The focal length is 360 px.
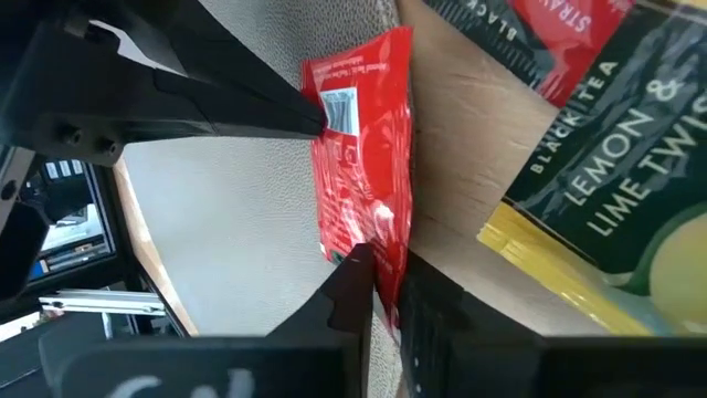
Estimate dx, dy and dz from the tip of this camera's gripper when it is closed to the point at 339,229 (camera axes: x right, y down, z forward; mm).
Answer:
(-15, -8, 18)

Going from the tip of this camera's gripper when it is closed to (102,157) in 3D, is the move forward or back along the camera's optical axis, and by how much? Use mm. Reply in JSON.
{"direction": "forward", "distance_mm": 25}

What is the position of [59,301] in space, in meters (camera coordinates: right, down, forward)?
(-0.374, 0.129, 0.455)

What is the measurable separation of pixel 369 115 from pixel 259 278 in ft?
0.48

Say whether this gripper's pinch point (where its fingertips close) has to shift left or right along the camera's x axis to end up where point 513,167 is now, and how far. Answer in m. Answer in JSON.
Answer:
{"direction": "right", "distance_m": 0.028}

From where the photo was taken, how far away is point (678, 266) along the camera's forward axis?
0.06 meters

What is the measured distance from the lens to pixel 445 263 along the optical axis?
10.8 centimetres

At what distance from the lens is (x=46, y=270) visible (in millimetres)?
464

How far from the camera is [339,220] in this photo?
12.6cm

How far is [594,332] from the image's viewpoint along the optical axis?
0.271ft

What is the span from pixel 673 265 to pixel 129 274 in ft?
1.97

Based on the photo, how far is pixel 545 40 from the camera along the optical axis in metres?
0.07

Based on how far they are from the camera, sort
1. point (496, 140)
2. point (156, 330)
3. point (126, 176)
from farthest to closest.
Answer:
point (156, 330) → point (126, 176) → point (496, 140)

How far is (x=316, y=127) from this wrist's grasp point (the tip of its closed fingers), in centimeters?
5.4

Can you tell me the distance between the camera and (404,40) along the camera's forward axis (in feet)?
0.28

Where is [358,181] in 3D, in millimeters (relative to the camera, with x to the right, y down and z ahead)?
(2, -5, 109)

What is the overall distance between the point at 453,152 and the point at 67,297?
0.55m

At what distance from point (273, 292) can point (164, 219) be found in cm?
18.7

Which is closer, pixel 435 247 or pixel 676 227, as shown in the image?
pixel 676 227

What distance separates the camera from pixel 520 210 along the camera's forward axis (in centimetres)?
7.9

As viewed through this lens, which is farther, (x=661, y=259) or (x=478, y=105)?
(x=478, y=105)

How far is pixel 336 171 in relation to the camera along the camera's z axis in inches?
4.88

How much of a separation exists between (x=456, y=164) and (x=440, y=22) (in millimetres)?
36

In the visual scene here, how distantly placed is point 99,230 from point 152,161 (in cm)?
29.3

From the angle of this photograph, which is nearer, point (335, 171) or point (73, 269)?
point (335, 171)

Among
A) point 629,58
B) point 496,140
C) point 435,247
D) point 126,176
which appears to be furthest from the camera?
point 126,176

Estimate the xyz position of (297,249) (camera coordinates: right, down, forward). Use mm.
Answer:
(-26, 23, 171)
